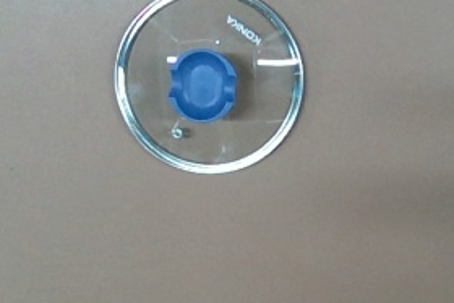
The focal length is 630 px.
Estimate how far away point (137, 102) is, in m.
0.585
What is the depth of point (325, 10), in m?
0.565
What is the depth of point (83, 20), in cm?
57.4
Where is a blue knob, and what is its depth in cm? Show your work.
Position in the image: (203, 94)
Edges: (202, 49), (202, 122)
Span in the image = 122 − 49 = 73 px
Real span ≈ 6.1 cm
Distance = focal length × real span ÷ span in the image = 630 × 6.1 ÷ 73 = 52.6 cm
